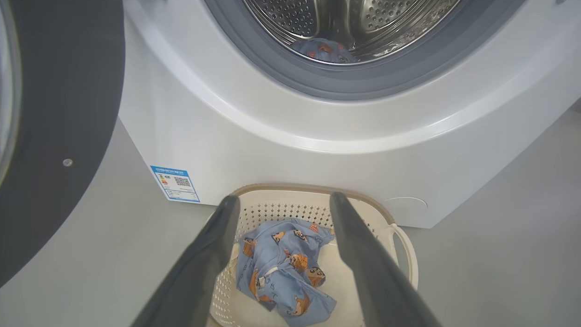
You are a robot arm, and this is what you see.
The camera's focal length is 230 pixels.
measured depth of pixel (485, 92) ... 25 cm
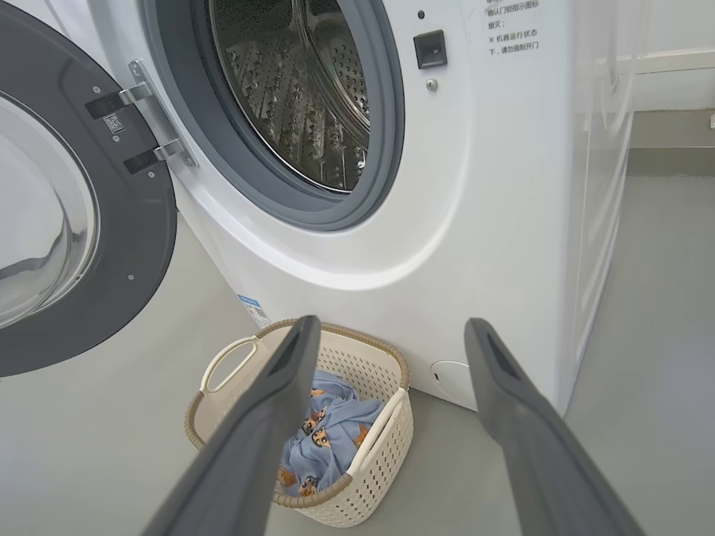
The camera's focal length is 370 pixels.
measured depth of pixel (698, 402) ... 41 cm
